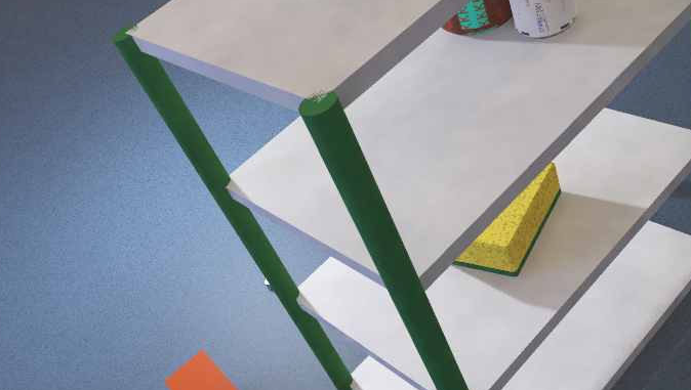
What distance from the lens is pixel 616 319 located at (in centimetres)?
78.3

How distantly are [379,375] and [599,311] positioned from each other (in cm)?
24.8

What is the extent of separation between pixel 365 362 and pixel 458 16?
0.405 metres

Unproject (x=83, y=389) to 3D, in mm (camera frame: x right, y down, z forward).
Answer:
(-353, 263, 1016)

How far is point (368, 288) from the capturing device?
0.725 metres

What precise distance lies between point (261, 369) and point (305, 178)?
0.389m

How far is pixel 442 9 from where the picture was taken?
0.433 m

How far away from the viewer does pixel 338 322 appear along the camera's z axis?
705 mm

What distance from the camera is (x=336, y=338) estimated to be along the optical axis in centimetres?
92.2

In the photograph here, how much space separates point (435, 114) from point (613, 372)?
13.02 inches

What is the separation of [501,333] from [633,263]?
27.4 cm

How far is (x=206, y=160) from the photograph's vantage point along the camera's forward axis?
633 millimetres

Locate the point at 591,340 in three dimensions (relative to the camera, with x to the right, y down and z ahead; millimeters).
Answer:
(254, 151, 776)

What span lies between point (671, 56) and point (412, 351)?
68.7cm

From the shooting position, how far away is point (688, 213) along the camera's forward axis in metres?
0.869

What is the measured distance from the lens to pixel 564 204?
713 millimetres

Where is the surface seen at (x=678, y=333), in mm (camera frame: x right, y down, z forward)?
(339, 141, 763)

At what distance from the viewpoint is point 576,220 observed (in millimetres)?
693
